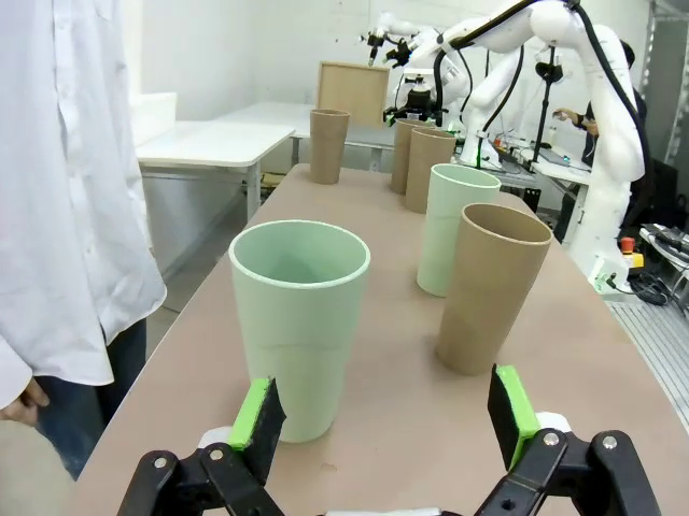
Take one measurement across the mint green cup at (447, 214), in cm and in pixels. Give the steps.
Physical size ~ 16.0 cm
Opposite edges: (418, 274), (471, 168)
Size in the image = sqrt((471 - 418)**2 + (274 - 168)**2) = 119 px
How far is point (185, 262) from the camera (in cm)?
228.1
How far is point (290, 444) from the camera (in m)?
0.292
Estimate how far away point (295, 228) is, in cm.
27.6
